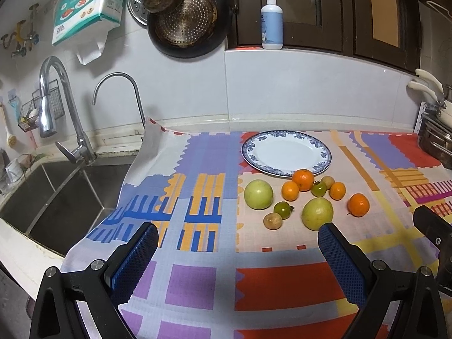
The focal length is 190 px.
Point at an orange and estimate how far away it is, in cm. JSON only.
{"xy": [304, 178], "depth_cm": 33.6}
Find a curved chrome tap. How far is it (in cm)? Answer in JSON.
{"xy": [78, 154], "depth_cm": 46.9}
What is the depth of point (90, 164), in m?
0.522
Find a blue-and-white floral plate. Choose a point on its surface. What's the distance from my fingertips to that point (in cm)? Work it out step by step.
Where the fingertips would meet: at (237, 219), depth ~ 13.1 cm
Blue-and-white floral plate: at (278, 153), depth ~ 47.2 cm
Ahead = object depth - fingertip depth = 47.2 - 13.1 = 34.1 cm
Right of the fingertips ~ 9.9 cm
Down from the fingertips ~ -7.4 cm
Distance = sqrt(ahead**2 + right**2 + down**2) = sqrt(34.1**2 + 9.9**2 + (-7.4)**2) = 36.3 cm
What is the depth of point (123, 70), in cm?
46.4
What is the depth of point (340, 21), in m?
0.416
